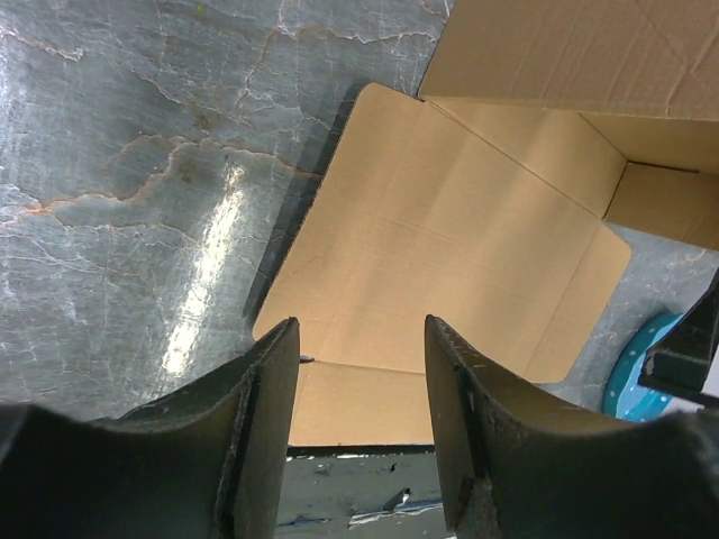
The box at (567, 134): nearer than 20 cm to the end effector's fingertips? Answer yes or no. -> no
